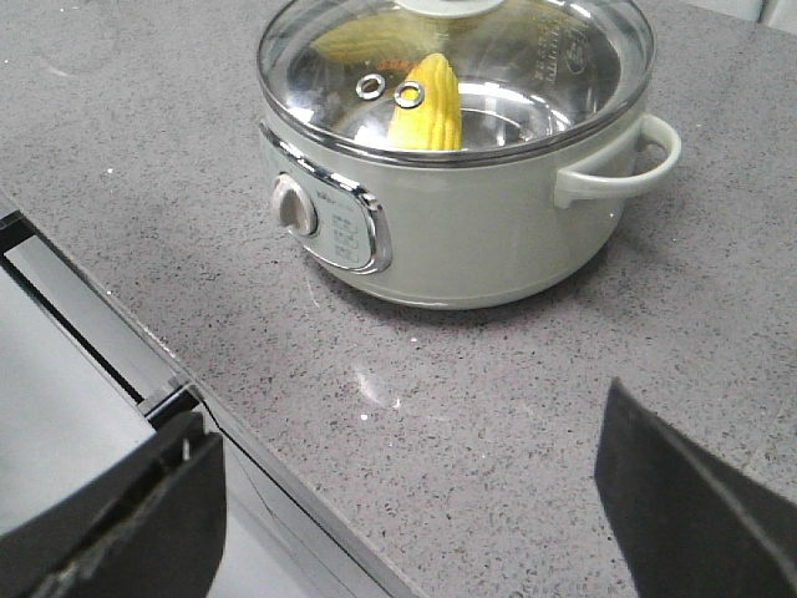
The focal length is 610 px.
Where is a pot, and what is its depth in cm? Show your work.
Position in the image: (473, 237)
Opposite edges: (267, 155), (681, 155)
Size in pixels = 681 - 267 = 414 px
True size ≈ 23.2 cm
Depth = focal length × true size / size in pixels = 610 × 23.2 / 414 = 34.2 cm
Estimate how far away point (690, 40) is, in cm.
62.4
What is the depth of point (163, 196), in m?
0.521
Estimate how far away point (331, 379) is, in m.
0.389
